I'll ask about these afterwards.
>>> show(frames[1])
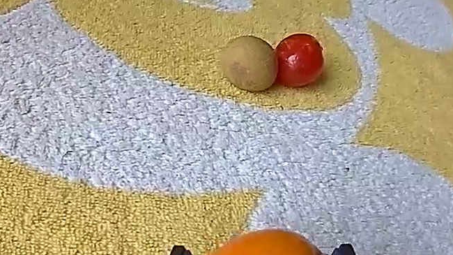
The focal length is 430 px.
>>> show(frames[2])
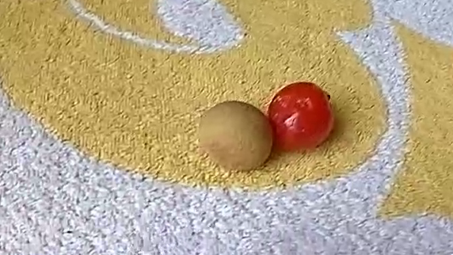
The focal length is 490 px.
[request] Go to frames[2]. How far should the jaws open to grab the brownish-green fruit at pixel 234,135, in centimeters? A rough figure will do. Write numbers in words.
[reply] Three centimetres
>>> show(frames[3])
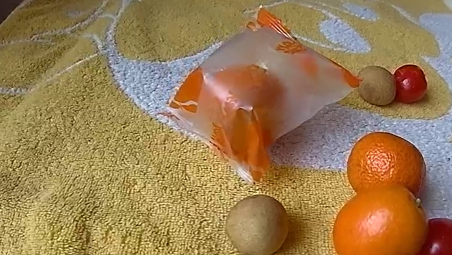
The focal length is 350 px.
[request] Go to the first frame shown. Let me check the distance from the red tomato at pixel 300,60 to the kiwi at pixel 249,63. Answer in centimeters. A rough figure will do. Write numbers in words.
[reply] Three centimetres
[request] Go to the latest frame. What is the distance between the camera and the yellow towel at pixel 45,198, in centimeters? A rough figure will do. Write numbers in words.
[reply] Sixteen centimetres
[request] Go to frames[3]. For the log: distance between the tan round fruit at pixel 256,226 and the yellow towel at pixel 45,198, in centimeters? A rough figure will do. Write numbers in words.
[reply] Eleven centimetres
